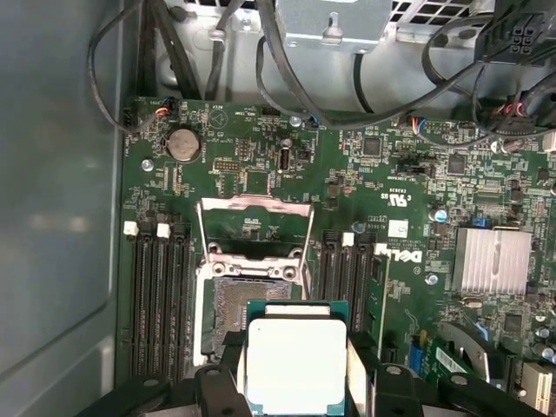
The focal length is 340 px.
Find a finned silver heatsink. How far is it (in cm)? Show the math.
Location: (491, 259)
Edge pixels: (456, 260), (528, 264)
Size in pixels = sqrt((528 - 456)^2 + (264 - 260)^2) = 72 px
Physical size: about 4.9 cm
Depth = focal length * physical size / size in pixels = 340 * 4.9 / 72 = 23.1 cm
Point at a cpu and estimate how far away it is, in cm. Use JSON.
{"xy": [295, 360], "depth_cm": 14.4}
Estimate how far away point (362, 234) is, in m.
0.227
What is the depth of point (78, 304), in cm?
19.0
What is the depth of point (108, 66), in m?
0.204
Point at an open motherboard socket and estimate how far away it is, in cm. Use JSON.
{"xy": [230, 300], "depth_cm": 23.1}
